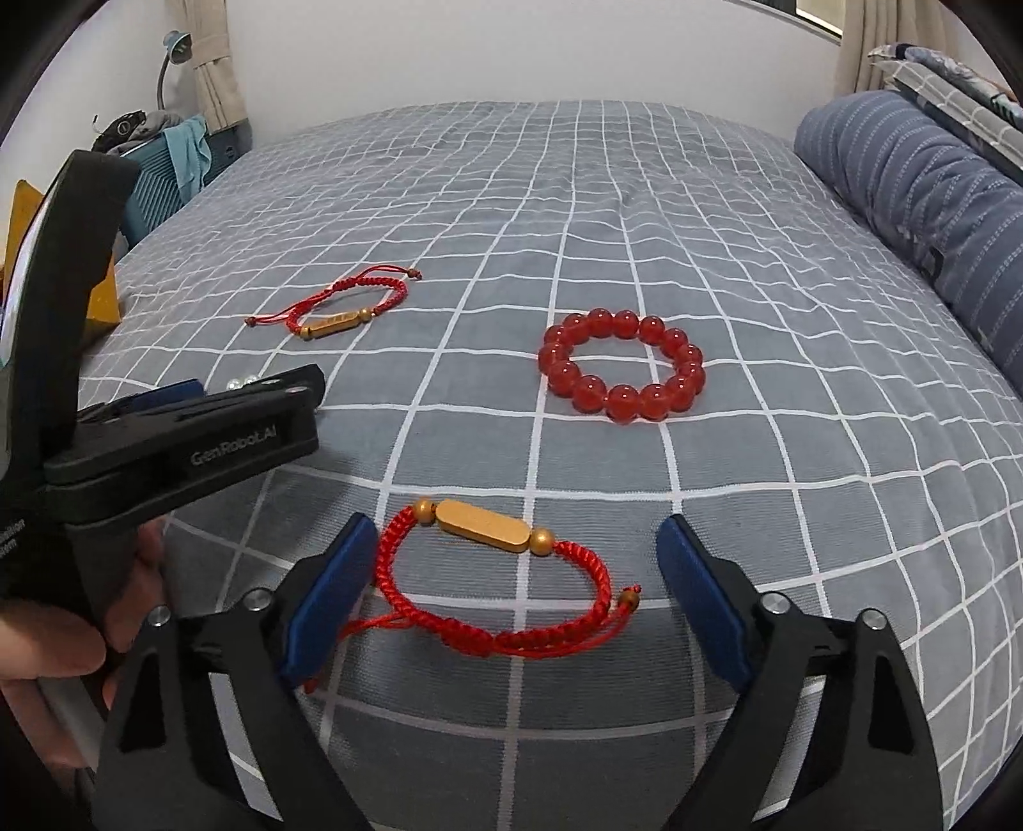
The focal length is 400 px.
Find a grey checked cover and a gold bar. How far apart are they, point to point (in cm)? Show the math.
Grey checked cover: at (847, 451), depth ≈ 13.0 cm
Gold bar: at (484, 526), depth ≈ 11.1 cm
Gap in the image plane ≈ 15.5 cm
Depth gap = 13.0 - 11.1 = 1.9 cm
Straight-line distance = √(gap in the image plane² + depth gap²) = √(15.5² + 1.9²) = 15.6 cm
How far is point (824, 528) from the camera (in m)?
0.108
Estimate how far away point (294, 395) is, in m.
0.107
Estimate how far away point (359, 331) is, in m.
0.196
